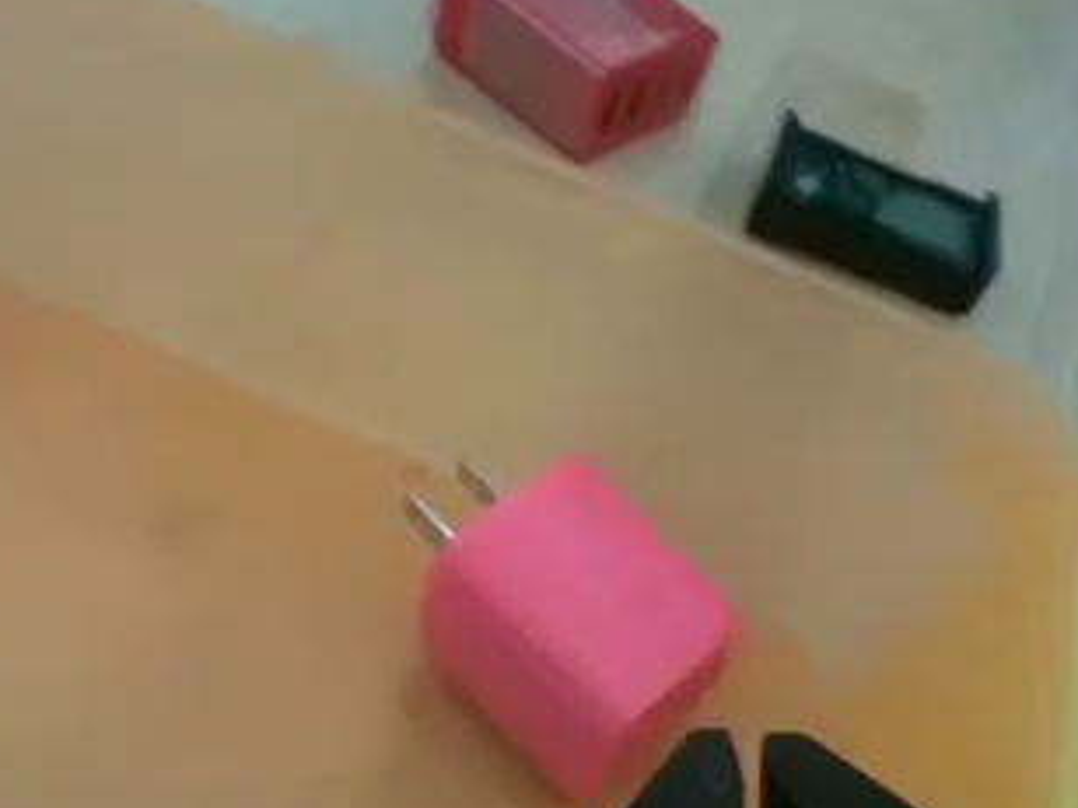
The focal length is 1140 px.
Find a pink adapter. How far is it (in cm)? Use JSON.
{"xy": [575, 624], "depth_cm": 16.4}
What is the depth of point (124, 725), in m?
0.172
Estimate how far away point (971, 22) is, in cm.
38.4
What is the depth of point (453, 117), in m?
0.278
